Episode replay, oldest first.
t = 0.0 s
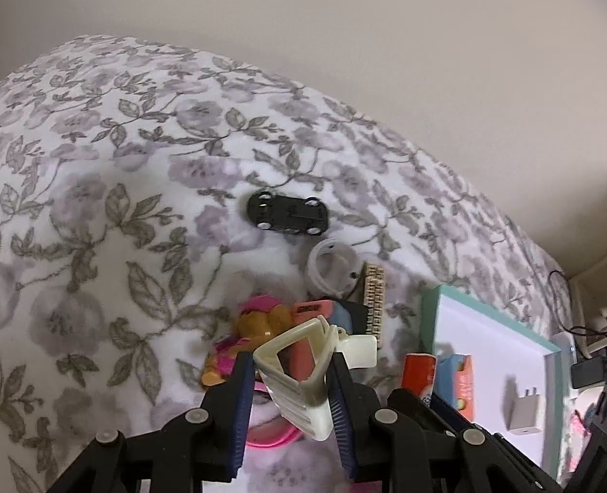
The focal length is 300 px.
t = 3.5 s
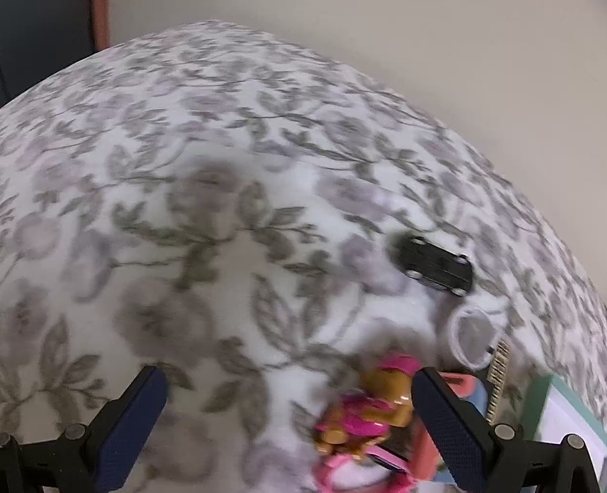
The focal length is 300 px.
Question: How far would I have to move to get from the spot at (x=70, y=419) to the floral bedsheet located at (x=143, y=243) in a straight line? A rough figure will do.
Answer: Approximately 14 cm

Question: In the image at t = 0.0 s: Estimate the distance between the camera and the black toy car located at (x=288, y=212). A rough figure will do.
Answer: Approximately 26 cm

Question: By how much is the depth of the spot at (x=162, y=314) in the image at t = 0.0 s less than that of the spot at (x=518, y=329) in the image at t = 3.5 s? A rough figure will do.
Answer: 3 cm

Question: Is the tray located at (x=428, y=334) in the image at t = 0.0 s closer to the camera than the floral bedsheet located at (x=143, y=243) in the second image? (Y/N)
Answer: N

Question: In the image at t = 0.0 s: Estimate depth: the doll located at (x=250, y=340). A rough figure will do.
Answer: Approximately 18 cm

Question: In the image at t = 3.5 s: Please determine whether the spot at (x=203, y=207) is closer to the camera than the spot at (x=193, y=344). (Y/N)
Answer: N

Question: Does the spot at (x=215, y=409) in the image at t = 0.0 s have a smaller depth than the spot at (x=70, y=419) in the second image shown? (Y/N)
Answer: Y

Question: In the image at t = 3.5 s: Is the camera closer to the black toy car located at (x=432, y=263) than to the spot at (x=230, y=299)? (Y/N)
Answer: N

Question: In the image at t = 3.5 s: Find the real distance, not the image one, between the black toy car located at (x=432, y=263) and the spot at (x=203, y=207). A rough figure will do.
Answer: Approximately 19 cm

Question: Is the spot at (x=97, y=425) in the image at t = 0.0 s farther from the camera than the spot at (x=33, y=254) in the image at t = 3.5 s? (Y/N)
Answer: N

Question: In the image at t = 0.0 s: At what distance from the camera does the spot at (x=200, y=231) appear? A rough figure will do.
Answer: Approximately 25 cm

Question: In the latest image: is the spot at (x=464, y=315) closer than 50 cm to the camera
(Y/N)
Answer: Y

